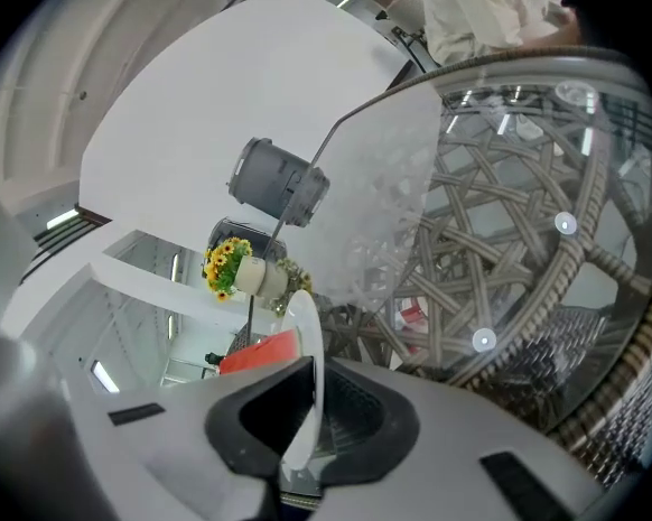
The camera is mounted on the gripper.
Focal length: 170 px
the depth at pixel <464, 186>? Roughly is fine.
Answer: around 9 centimetres
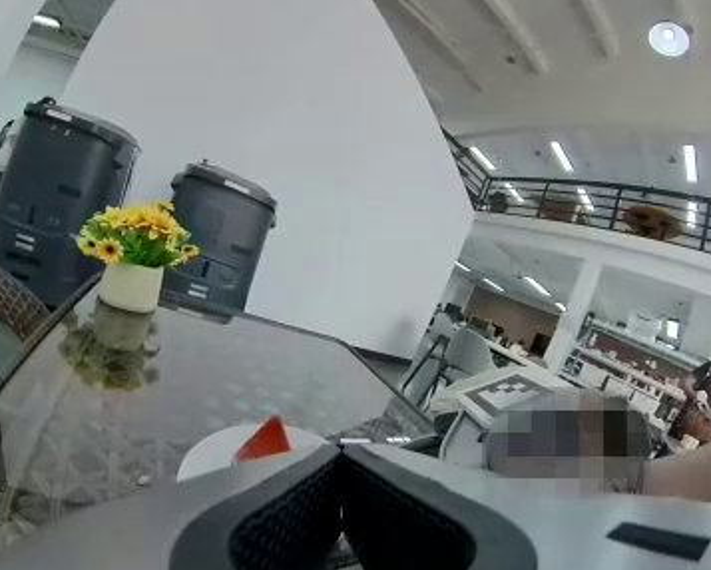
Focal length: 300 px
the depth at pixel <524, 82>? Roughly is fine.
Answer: around 498 centimetres
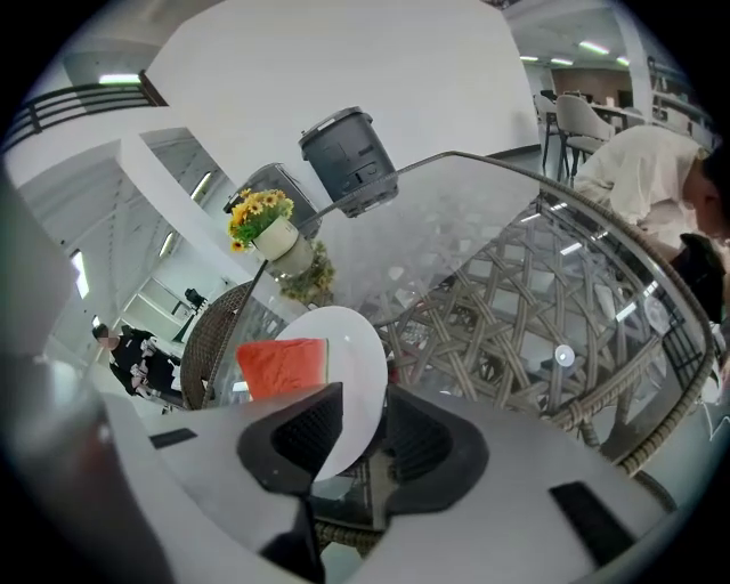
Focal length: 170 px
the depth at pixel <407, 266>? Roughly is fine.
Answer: around 18 centimetres
